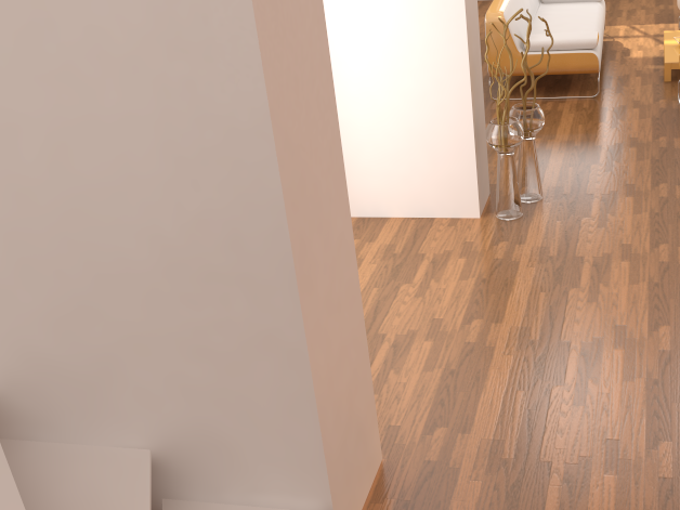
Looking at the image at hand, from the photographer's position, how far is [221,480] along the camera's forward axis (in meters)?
3.00

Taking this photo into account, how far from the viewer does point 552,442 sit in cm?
338

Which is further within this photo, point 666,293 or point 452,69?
point 452,69

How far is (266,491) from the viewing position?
2.97 metres

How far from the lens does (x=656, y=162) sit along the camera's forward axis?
5.62 m

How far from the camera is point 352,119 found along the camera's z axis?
5.18 m

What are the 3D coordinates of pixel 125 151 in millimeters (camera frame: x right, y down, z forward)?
(-563, -274, 2571)

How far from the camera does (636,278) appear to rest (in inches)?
172

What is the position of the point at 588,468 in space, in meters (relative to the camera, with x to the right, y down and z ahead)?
(0.84, 0.73, 3.23)

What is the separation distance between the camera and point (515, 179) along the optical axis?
5.07 metres

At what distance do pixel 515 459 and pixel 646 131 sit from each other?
11.4 ft

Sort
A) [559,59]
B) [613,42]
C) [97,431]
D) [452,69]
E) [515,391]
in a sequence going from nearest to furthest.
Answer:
[97,431], [515,391], [452,69], [559,59], [613,42]

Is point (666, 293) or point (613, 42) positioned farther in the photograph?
point (613, 42)

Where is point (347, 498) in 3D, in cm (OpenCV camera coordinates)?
(2, 77, 305)

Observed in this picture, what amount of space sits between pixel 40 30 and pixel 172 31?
364mm

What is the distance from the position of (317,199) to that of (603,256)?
2323mm

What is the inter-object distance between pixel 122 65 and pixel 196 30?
233 mm

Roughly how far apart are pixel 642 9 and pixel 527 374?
6667mm

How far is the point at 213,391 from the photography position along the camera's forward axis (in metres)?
2.85

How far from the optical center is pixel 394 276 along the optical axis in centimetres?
471

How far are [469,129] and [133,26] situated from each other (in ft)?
9.39

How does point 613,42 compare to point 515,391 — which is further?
point 613,42

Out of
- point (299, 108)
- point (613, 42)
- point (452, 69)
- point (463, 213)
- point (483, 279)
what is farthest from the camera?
point (613, 42)
